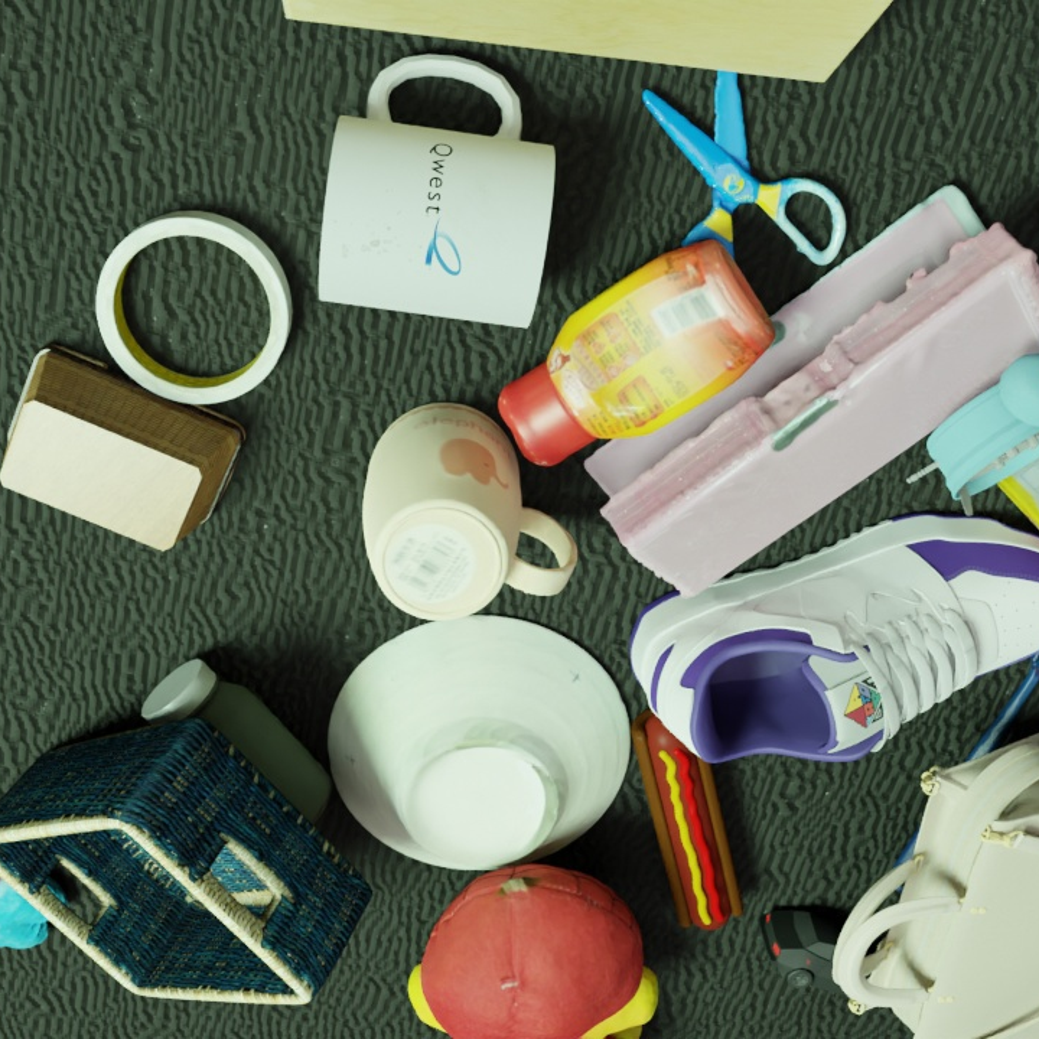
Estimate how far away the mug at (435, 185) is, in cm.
60.9
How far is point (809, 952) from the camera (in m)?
0.795
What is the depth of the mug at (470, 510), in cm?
66.0
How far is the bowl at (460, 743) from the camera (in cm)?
74.8
